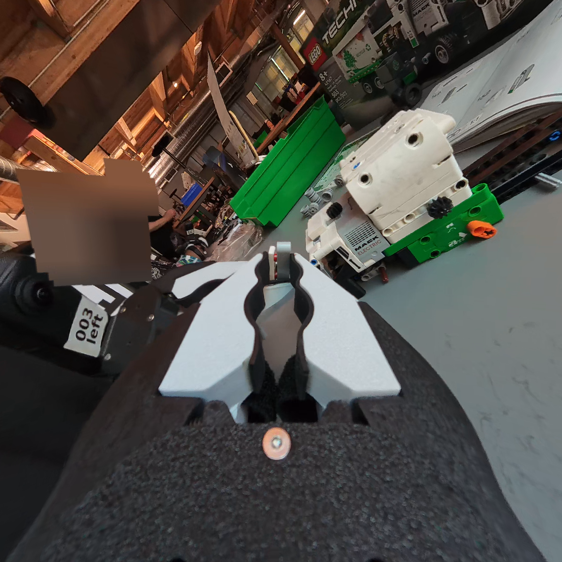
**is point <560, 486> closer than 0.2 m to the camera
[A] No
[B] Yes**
B

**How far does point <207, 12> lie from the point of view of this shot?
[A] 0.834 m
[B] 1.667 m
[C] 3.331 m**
C

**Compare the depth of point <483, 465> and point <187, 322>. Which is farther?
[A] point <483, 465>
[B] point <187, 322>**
B

